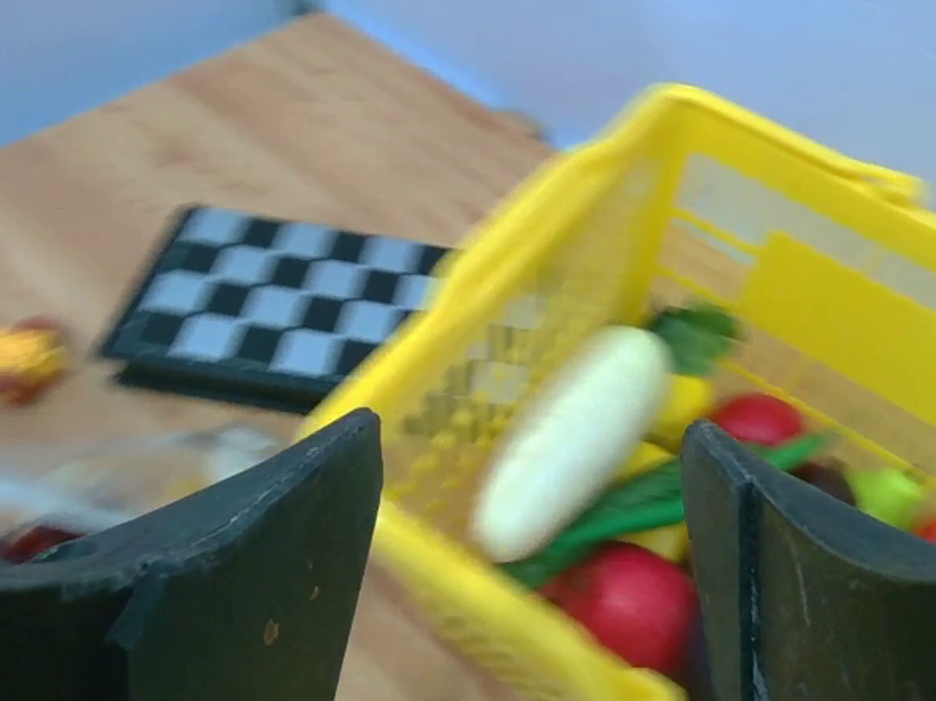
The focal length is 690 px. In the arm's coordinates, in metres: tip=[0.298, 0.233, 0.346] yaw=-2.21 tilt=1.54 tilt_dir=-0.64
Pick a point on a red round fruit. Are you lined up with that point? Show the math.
Red round fruit: pixel (630, 604)
Going straight down, the gripper lands at: (496, 580)
Offset right in the image ≈ 0.078 m
Offset up in the image ≈ 0.036 m (measured parallel to the ground, though from here the point appears below the landing spot)
Image right, in the arm's axes = (cos(yaw), sin(yaw)) = (cos(-2.21), sin(-2.21)) = (-0.597, -0.803)
Image up, in the arm's axes = (-sin(yaw), cos(yaw)) = (0.803, -0.597)
Move = offset right × image right + offset up × image up = 0.078 × (-0.597, -0.803) + 0.036 × (0.803, -0.597) = (-0.018, -0.084) m
New position = tip + move = (0.298, 0.233) + (-0.018, -0.084) = (0.280, 0.149) m
Length of the move = √((-0.018)² + (-0.084)²) = 0.086 m
Lined up (within 0.02 m)? 0.086 ≥ 0.02, so no
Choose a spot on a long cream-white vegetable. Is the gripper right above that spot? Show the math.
Long cream-white vegetable: pixel (574, 436)
Going straight down, the gripper lands at: (496, 580)
Offset right in the image ≈ 0.043 m
Offset up in the image ≈ 0.113 m
Image right, in the arm's axes = (cos(yaw), sin(yaw)) = (cos(-2.21), sin(-2.21)) = (-0.597, -0.803)
Image up, in the arm's axes = (-sin(yaw), cos(yaw)) = (0.803, -0.597)
Move = offset right × image right + offset up × image up = 0.043 × (-0.597, -0.803) + 0.113 × (0.803, -0.597) = (0.065, -0.102) m
New position = tip + move = (0.298, 0.233) + (0.065, -0.102) = (0.363, 0.131) m
Length of the move = √(0.065² + (-0.102)²) = 0.121 m
Lined up (within 0.02 m)? 0.121 ≥ 0.02, so no
